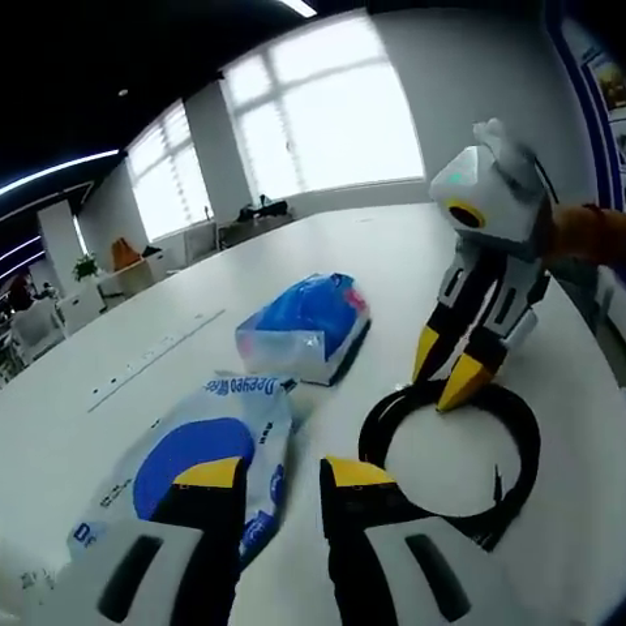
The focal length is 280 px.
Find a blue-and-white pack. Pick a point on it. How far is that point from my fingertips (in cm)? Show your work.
Where the fingertips would meet: pixel (284, 439), depth ~ 12.4 cm
Blue-and-white pack: pixel (301, 335), depth ~ 24.0 cm
Ahead = object depth - fingertip depth = 24.0 - 12.4 = 11.6 cm
Right of the fingertips ~ 1.3 cm
Down from the fingertips ~ -4.7 cm
Total distance = sqrt(ahead**2 + right**2 + down**2) = sqrt(11.6**2 + 1.3**2 + (-4.7)**2) = 12.6 cm
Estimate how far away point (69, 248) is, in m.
4.141
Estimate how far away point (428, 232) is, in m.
0.686
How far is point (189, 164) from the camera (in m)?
3.096
